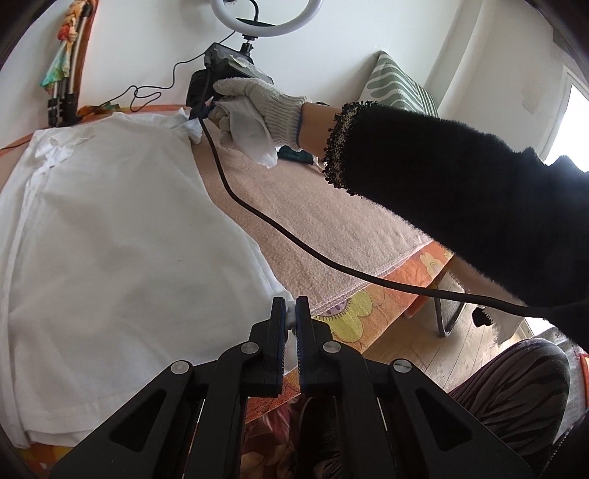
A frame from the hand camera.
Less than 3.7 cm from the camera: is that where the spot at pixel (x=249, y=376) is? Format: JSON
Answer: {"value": false}
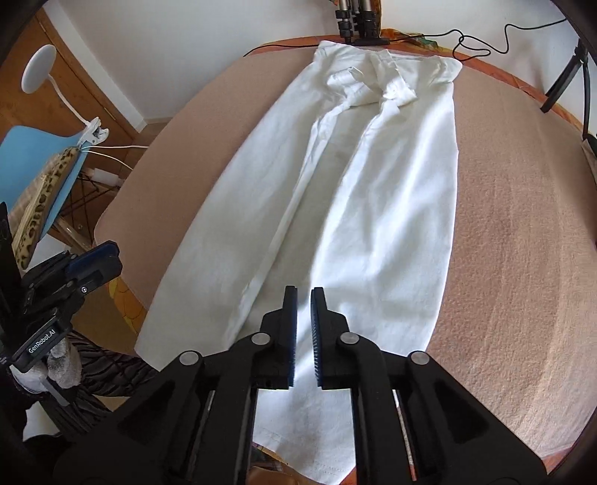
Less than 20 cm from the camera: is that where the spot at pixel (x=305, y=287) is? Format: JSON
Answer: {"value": true}
